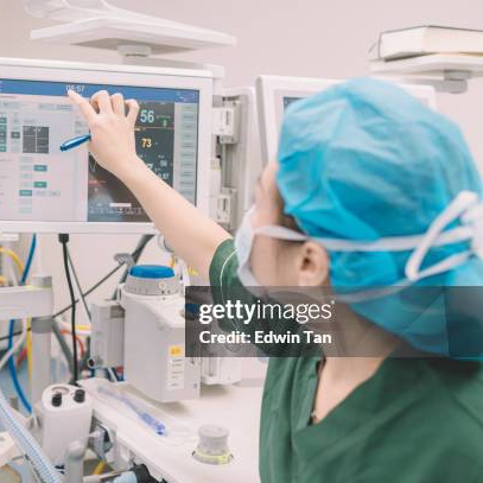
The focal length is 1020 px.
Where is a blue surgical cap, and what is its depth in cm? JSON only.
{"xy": [376, 190], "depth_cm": 104.7}
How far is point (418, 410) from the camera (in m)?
1.091
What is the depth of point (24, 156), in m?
1.587
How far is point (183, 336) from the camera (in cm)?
157.1
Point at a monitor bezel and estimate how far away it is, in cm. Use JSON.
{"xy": [71, 76], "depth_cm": 157.6}
